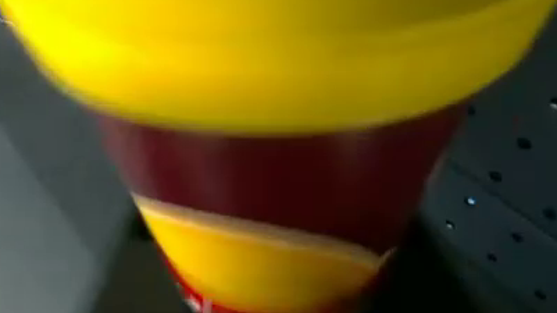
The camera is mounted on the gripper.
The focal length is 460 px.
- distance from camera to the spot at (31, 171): 0.254 m
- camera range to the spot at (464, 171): 0.232 m
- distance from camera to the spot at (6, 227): 0.232 m
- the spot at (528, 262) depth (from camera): 0.234 m
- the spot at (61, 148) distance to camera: 0.266 m
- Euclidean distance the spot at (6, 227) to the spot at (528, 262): 0.261 m
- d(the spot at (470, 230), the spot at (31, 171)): 0.242 m
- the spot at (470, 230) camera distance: 0.249 m
